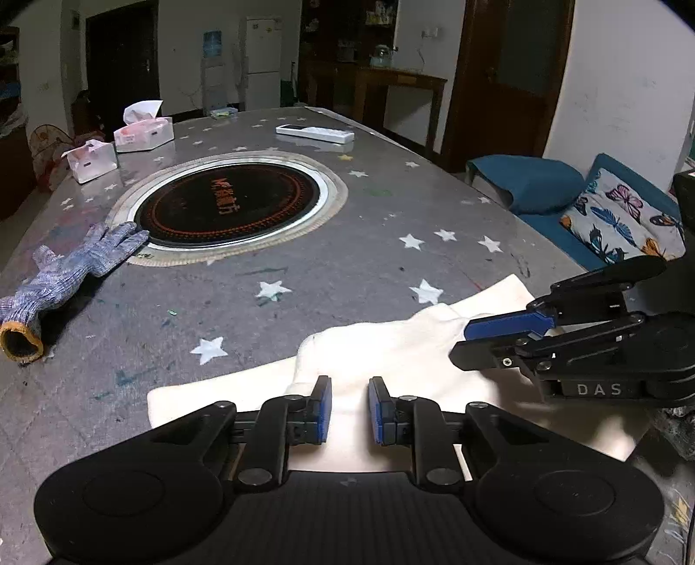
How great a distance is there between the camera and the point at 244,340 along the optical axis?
0.204 m

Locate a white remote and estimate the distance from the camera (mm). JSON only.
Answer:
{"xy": [314, 133], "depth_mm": 542}

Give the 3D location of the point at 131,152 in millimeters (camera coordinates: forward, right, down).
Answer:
(519, -467, -330)

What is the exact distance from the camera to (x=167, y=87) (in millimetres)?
3124

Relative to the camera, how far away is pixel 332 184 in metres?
0.399

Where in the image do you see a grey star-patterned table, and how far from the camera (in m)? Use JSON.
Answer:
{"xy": [369, 244], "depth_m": 0.297}

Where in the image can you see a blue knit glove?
[64, 278]

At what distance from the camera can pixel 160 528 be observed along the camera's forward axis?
3.8 cm

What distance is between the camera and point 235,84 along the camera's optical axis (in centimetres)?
347.6

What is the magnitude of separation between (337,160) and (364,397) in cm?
40.8

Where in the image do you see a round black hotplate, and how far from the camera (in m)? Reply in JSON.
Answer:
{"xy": [230, 209], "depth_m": 0.342}

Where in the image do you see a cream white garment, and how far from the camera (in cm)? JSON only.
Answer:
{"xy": [391, 348], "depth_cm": 18.7}

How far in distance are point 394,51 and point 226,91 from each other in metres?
2.632

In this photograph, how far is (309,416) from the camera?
10.5cm

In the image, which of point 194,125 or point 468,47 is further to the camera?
point 468,47

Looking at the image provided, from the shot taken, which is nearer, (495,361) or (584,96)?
(495,361)

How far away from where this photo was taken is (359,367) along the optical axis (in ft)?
0.582

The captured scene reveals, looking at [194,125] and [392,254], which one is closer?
[392,254]

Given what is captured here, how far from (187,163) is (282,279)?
36.4 cm

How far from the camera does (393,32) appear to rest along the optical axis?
2123 millimetres

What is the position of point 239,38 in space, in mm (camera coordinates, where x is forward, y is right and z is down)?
(3002, -1457, -3564)

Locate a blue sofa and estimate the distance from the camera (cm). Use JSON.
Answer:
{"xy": [544, 224], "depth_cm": 108.5}

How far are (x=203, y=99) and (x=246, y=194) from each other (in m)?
4.546
